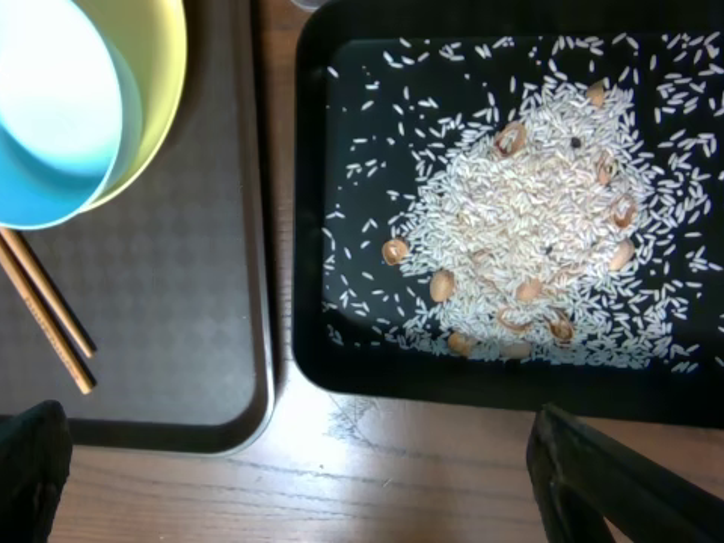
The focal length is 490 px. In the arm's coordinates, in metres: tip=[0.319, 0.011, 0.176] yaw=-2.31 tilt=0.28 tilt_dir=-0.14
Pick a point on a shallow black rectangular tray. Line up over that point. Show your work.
Shallow black rectangular tray: at (717, 397)
Where the gripper would land: (347, 267)
Gap right in the image ≈ 0.187 m
Gap up in the image ≈ -0.057 m
Image right, in the arm's axes = (cos(yaw), sin(yaw)) = (cos(-2.31), sin(-2.31)) = (-0.674, -0.739)
Image up, in the arm's axes = (-sin(yaw), cos(yaw)) = (0.739, -0.674)
Move = gap right × image right + gap up × image up = 0.187 × (-0.674, -0.739) + (-0.057) × (0.739, -0.674) = (-0.168, -0.100) m
Target = tip + move = (0.319, 0.011) + (-0.168, -0.100) = (0.151, -0.089) m
Distance to move = √((-0.168)² + (-0.100)²) = 0.196 m
Lined up already (within 0.02 m)? 0.196 ≥ 0.02, so no
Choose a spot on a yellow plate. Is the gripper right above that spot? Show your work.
Yellow plate: at (162, 36)
Where the gripper would land: (347, 267)
Gap right in the image ≈ -0.099 m
Gap up in the image ≈ 0.122 m
Image right, in the arm's axes = (cos(yaw), sin(yaw)) = (cos(-2.31), sin(-2.31)) = (-0.674, -0.739)
Image up, in the arm's axes = (-sin(yaw), cos(yaw)) = (0.739, -0.674)
Move = gap right × image right + gap up × image up = -0.099 × (-0.674, -0.739) + 0.122 × (0.739, -0.674) = (0.157, -0.009) m
Target = tip + move = (0.319, 0.011) + (0.157, -0.009) = (0.476, 0.002) m
Distance to move = √(0.157² + (-0.009)²) = 0.157 m
Lined up (within 0.02 m)? 0.157 ≥ 0.02, so no
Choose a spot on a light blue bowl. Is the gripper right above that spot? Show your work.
Light blue bowl: at (11, 83)
Where the gripper would land: (347, 267)
Gap right in the image ≈ -0.199 m
Gap up in the image ≈ 0.103 m
Image right, in the arm's axes = (cos(yaw), sin(yaw)) = (cos(-2.31), sin(-2.31)) = (-0.674, -0.739)
Image up, in the arm's axes = (-sin(yaw), cos(yaw)) = (0.739, -0.674)
Move = gap right × image right + gap up × image up = -0.199 × (-0.674, -0.739) + 0.103 × (0.739, -0.674) = (0.210, 0.078) m
Target = tip + move = (0.319, 0.011) + (0.210, 0.078) = (0.529, 0.089) m
Distance to move = √(0.210² + 0.078²) = 0.224 m
Lined up (within 0.02 m)? 0.224 ≥ 0.02, so no
